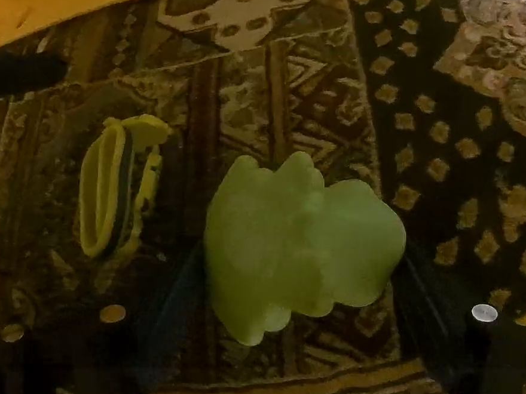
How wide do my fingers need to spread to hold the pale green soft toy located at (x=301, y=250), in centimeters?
The breadth of the pale green soft toy located at (x=301, y=250) is about 5.5 centimeters.
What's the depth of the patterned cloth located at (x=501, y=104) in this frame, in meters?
The estimated depth of the patterned cloth located at (x=501, y=104) from the camera is 0.144 meters.
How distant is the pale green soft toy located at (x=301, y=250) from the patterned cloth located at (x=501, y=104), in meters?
The straight-line distance between the patterned cloth located at (x=501, y=104) and the pale green soft toy located at (x=301, y=250) is 0.113 meters.
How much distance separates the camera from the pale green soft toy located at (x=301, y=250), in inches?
The depth of the pale green soft toy located at (x=301, y=250) is 3.4 inches.
